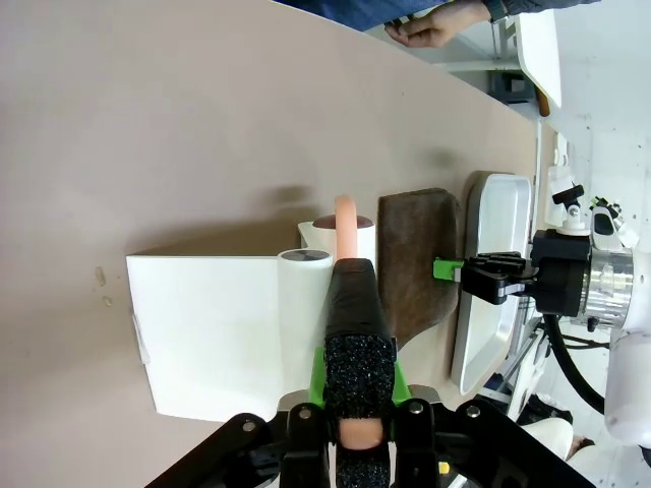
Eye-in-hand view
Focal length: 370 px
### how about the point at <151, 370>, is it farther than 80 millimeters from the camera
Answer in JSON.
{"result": true}

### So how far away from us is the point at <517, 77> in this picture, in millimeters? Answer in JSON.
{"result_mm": 2687}

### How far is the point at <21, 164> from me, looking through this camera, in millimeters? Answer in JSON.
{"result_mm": 131}

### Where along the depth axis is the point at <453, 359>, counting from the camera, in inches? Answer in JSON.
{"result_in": 21.3}

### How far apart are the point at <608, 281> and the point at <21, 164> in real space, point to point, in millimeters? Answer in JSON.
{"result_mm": 448}

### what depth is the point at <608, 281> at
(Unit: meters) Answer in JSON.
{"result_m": 0.279}

